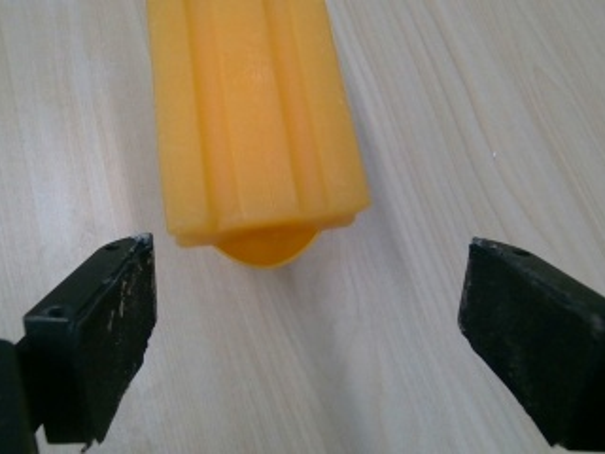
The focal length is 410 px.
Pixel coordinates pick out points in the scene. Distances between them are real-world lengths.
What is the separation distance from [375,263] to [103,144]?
6.64 inches

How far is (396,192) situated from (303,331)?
0.10 m

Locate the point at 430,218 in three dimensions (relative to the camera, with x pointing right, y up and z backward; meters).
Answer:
(0.072, 0.005, -0.241)

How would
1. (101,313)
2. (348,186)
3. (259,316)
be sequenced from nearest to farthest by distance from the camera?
(101,313)
(348,186)
(259,316)

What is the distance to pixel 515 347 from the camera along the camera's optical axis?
82 mm

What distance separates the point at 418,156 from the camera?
0.25 meters

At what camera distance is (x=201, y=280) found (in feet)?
0.71

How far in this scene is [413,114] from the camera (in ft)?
0.84

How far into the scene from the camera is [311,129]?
0.496ft

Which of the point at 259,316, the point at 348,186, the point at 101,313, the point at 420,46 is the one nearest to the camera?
the point at 101,313

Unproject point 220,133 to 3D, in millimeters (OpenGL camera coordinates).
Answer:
(-30, 34, -147)

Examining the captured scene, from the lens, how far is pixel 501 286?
8.6cm

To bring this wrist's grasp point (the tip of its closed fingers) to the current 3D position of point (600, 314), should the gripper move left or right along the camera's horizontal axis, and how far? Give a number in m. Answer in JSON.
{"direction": "right", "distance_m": 0.046}

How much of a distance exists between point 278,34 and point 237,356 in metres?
0.15

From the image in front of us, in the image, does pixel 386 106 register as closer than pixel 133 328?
No

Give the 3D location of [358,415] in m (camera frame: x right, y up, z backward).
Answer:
(0.028, -0.095, -0.211)

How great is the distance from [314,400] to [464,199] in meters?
0.14

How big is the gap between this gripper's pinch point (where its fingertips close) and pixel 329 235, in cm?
12.0

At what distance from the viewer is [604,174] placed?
10.39 inches

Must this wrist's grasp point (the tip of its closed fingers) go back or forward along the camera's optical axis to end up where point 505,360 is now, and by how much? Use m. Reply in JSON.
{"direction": "back", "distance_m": 0.028}

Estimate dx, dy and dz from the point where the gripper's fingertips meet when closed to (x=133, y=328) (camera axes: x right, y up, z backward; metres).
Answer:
(-0.033, -0.014, 0.032)

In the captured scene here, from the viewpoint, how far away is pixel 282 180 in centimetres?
14.5

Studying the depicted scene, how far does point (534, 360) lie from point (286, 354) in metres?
0.15

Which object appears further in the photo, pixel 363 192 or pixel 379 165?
pixel 379 165

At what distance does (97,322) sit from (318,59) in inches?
5.18

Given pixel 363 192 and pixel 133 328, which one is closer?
pixel 133 328

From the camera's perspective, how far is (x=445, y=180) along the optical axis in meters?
0.25
